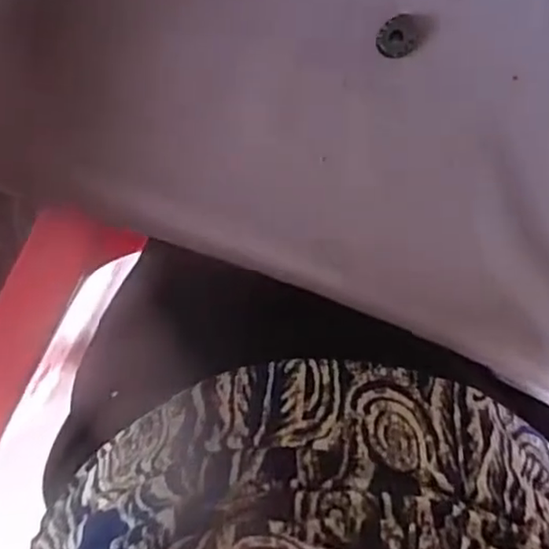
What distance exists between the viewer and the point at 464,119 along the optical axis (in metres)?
0.301

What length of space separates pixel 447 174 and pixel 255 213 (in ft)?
0.320

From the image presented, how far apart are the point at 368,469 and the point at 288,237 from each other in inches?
4.42

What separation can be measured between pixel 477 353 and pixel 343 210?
0.307 feet

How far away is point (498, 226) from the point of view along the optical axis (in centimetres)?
30.6

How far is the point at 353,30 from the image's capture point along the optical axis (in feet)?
0.970

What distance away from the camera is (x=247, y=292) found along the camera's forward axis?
0.443 m

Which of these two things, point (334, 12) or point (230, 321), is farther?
point (230, 321)

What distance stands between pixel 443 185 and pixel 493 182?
0.024 m

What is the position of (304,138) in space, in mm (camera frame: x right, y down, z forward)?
(15, -68, 306)

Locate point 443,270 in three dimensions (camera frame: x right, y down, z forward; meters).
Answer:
(0.082, -0.003, 0.309)

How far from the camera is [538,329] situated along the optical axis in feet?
1.011

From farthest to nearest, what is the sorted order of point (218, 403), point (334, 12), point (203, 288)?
point (203, 288), point (218, 403), point (334, 12)

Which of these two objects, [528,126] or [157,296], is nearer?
[528,126]

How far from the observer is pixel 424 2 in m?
0.296

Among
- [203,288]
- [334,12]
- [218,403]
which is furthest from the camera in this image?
[203,288]

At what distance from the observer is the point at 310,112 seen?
30.3 centimetres

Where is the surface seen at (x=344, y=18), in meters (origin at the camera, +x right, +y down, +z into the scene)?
(0.034, -0.127, 0.295)

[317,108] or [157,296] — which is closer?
[317,108]

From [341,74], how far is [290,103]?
0.029 m

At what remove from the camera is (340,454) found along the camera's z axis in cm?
30.6

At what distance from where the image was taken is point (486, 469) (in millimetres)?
312

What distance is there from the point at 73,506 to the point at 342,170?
0.727 feet
